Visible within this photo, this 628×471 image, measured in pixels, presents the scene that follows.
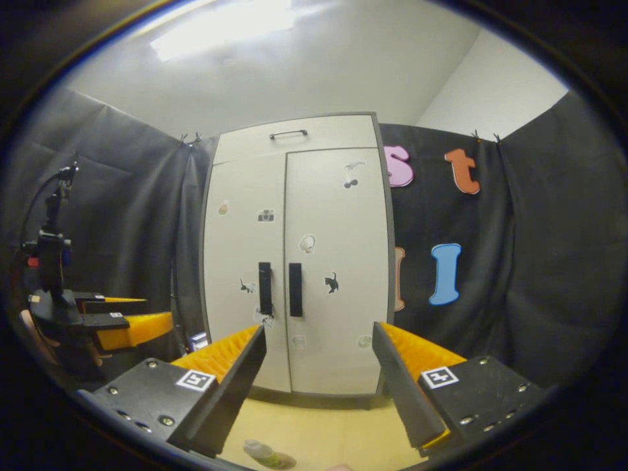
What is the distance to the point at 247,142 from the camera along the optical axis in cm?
59.2

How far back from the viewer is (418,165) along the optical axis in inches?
33.00

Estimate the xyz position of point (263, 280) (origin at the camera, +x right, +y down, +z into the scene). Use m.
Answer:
(-0.121, 0.122, 0.484)

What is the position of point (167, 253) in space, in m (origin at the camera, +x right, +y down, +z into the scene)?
(-0.645, 0.085, 0.754)

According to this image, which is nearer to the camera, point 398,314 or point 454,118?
point 398,314

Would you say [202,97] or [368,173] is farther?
[202,97]

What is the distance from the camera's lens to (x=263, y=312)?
474 mm

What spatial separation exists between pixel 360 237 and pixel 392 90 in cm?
202.4

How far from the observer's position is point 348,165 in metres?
0.522

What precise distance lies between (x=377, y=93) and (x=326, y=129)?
67.55 inches

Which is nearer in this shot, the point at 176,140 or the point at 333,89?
the point at 176,140

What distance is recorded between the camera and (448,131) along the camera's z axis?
82.8 centimetres

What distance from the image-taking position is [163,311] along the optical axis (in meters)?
0.715

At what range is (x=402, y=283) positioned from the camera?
0.811 metres

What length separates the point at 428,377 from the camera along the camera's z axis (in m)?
0.060

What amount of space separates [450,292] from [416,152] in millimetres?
759

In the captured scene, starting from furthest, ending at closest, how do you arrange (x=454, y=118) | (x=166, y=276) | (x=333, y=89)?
1. (x=333, y=89)
2. (x=454, y=118)
3. (x=166, y=276)

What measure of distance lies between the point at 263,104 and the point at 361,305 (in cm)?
224.4

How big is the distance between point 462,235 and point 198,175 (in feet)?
4.310

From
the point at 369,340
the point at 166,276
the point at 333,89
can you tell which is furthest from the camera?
the point at 333,89

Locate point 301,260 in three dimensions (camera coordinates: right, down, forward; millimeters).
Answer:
(-31, 69, 500)

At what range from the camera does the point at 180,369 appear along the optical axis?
0.210 feet

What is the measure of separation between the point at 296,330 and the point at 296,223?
31.0 centimetres
